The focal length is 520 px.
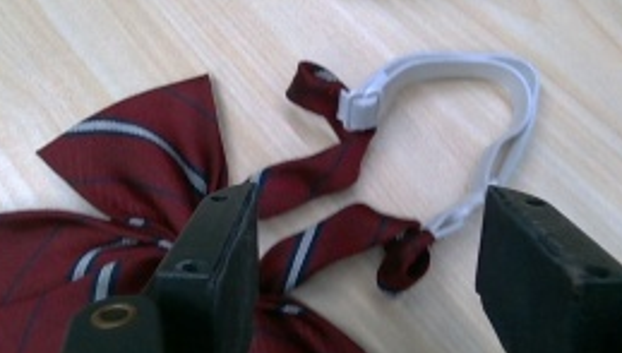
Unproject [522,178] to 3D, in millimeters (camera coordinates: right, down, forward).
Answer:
(67, 1, 163)

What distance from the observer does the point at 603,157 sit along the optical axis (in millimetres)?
163

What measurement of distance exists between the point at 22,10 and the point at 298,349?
6.10 inches

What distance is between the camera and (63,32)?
18.7 cm

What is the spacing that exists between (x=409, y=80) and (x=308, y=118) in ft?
0.116

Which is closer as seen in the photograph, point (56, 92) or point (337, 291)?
point (337, 291)

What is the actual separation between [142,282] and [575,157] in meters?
0.139

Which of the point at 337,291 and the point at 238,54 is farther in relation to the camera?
the point at 238,54

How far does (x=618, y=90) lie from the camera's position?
6.69 inches

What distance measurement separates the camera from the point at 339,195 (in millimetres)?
165

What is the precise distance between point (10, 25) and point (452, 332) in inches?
7.24

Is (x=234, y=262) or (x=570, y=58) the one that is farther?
(x=570, y=58)

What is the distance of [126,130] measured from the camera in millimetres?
163

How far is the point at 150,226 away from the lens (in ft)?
0.504

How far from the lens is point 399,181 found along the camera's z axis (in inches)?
6.50

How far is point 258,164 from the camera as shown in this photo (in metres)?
0.169

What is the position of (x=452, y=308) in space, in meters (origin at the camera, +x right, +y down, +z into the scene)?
(0.042, 0.039, 0.154)

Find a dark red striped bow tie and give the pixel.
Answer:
[135,154]
